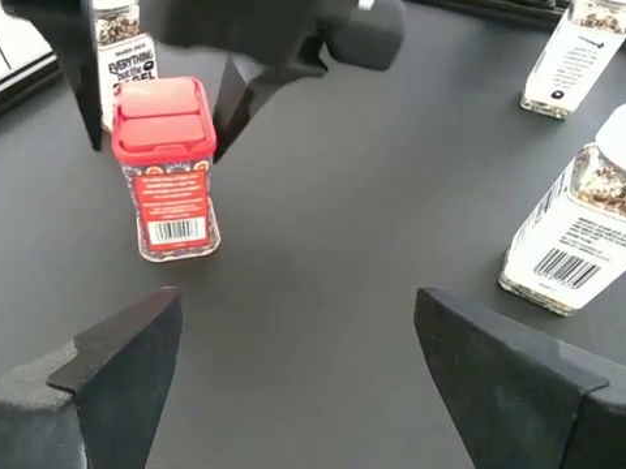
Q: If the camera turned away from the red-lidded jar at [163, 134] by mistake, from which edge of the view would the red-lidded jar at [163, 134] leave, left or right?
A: Left.
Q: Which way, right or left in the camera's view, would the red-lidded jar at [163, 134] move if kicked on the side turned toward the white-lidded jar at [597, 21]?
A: Left.
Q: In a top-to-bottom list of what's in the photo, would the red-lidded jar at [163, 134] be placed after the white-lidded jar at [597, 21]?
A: Yes.
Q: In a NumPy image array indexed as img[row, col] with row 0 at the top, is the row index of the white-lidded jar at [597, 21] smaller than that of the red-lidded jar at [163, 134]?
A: Yes.
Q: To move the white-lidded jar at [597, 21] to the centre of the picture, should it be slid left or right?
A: Left.
